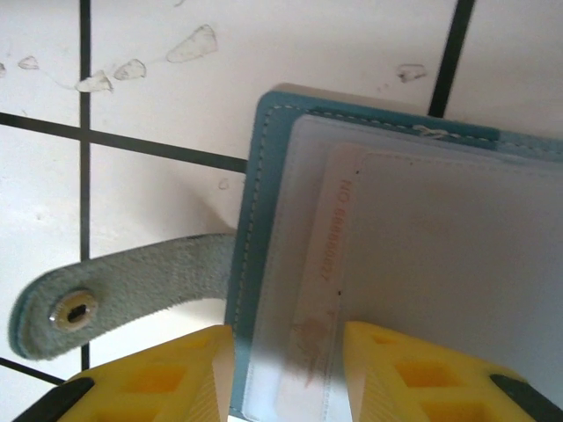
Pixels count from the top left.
The distance between the lens and the whitish credit card at column 440, row 246 is 3 inches.
The distance between the lens and the spot at column 233, row 141 is 4 inches.
The distance between the lens and the metal snap at column 75, row 310 is 3 inches.
The distance between the lens and the card holder at column 264, row 176 is 4 inches.
The distance between the lens and the grey-green strap at column 132, row 286 is 3 inches.
The distance between the lens and the spot at column 120, row 328 is 5 inches.
